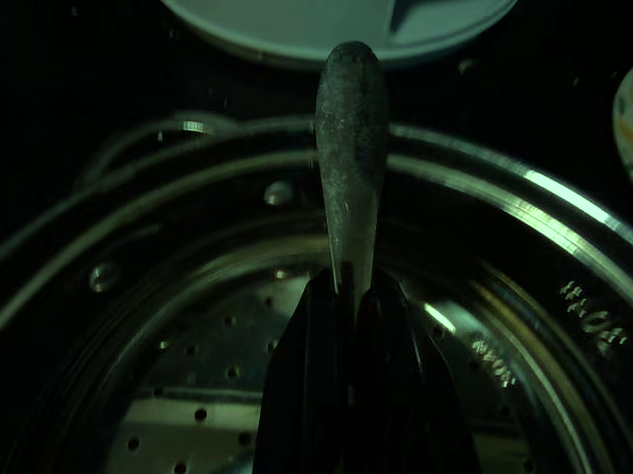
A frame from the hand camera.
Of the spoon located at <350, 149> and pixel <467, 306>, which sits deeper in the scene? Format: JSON {"estimate": "pixel <467, 306>"}
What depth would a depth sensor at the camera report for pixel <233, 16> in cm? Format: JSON {"estimate_cm": 22}
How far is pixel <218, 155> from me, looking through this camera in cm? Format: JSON {"estimate_cm": 13}
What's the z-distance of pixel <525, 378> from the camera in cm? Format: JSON {"estimate_cm": 15}
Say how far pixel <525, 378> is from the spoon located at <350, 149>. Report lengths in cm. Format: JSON {"estimate_cm": 12}
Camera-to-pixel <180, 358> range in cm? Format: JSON {"estimate_cm": 15}
